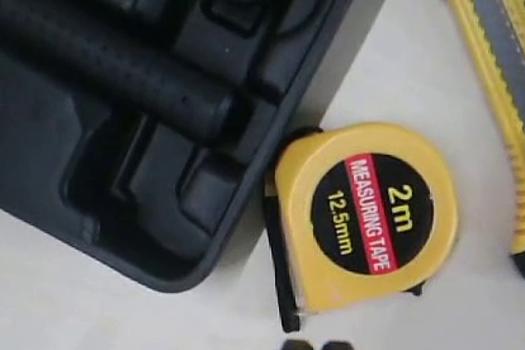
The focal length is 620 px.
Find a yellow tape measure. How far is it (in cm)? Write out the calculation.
Position in the image: (367, 202)
Opposite edges: (271, 229), (455, 200)
Apparent size = √((455 - 271)² + (229 - 200)²) = 186 px
Actual size ≈ 6.5 cm
Depth = focal length · actual size / apparent size = 620 · 6.5 / 186 = 21.7 cm
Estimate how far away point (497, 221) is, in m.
0.222
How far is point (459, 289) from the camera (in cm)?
22.5
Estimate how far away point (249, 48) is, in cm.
21.8
